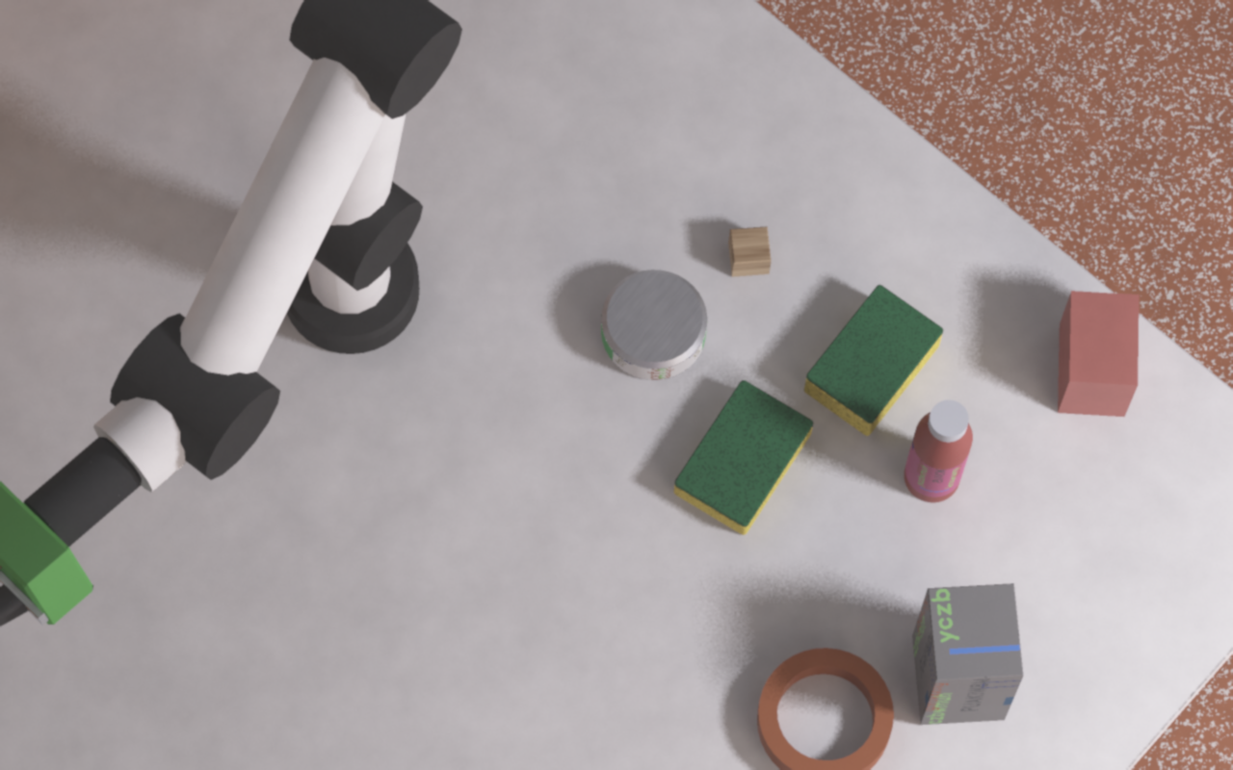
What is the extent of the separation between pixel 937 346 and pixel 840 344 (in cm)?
8.5

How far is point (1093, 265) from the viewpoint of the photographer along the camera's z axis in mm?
4189

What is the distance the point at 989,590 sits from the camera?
3.063 metres

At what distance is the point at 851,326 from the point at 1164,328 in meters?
1.007

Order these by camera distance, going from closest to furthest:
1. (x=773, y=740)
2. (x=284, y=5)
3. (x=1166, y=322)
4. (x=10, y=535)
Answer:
1. (x=10, y=535)
2. (x=773, y=740)
3. (x=284, y=5)
4. (x=1166, y=322)

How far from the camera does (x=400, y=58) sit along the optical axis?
9.380 ft

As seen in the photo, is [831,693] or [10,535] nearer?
[10,535]

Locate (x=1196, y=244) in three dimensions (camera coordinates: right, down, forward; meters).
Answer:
(0.603, -0.146, 4.200)

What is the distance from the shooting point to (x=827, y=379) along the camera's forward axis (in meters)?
3.218

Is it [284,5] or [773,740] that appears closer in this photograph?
[773,740]

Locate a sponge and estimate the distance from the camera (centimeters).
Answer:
[873,360], 322.4 centimeters

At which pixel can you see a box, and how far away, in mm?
(967,654), 3046 mm

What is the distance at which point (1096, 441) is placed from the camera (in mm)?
3244

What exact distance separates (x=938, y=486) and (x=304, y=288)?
0.530 m

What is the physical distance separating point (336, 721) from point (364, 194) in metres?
0.423

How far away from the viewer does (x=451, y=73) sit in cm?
334.1

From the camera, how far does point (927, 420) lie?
3124 mm

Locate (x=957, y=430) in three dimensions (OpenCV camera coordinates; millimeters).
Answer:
(261, 35, 3096)

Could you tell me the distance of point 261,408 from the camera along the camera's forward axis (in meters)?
2.945
